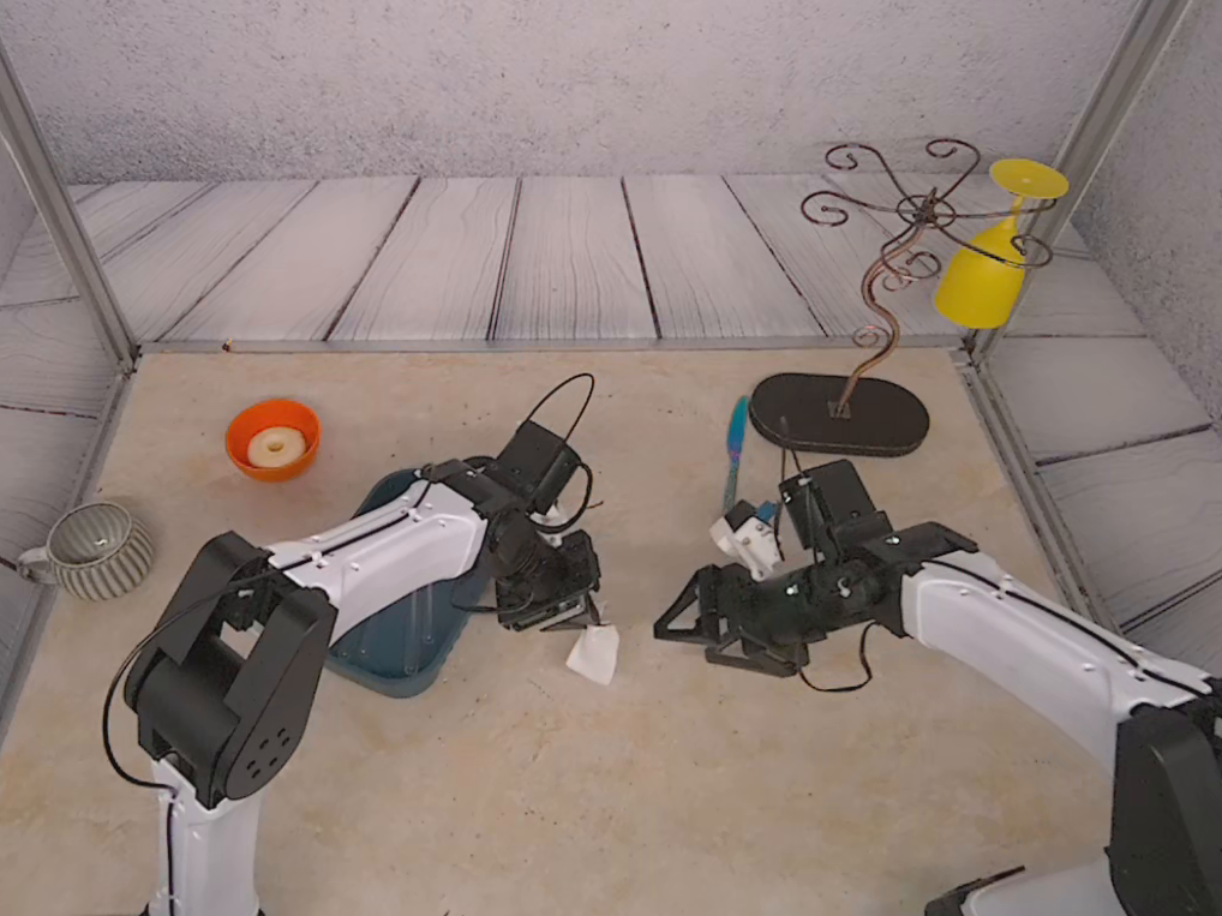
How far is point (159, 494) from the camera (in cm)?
108.9
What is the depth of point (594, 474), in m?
1.09
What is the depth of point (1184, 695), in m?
0.46
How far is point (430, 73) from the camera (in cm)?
98.7
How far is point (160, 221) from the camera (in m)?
1.12
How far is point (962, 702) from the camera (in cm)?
91.0
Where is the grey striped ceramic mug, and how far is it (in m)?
(77, 556), 1.008 m
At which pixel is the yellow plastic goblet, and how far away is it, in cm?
(981, 285), 98.8 cm
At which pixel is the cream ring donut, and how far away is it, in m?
(269, 447), 1.076 m
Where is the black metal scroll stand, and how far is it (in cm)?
(861, 415), 112.9 cm
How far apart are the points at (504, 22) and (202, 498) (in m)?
0.64
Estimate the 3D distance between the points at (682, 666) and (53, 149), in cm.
90.8
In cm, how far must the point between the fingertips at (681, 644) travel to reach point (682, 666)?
10.6
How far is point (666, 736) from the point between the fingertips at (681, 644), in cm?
11.2
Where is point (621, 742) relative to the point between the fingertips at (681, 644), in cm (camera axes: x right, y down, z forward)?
-5.1, 10.6, 3.9
